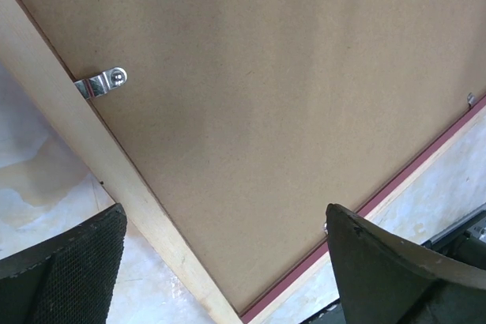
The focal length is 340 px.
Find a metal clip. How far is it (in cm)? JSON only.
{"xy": [93, 86], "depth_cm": 13.6}
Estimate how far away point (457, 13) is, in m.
0.262
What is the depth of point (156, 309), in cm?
22.5
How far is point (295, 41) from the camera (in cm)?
18.4
